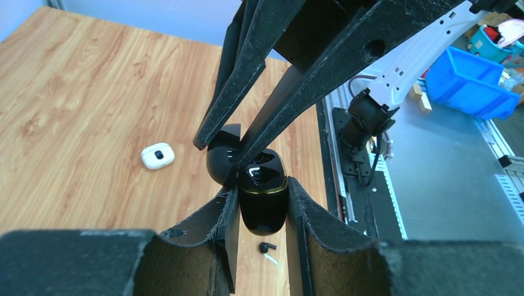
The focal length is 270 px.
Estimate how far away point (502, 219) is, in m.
0.62
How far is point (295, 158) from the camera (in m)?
0.57
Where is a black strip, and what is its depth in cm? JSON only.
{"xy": [332, 197], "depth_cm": 54.4}
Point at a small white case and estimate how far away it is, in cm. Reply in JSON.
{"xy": [157, 154], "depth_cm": 47.4}
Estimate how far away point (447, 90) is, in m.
0.78
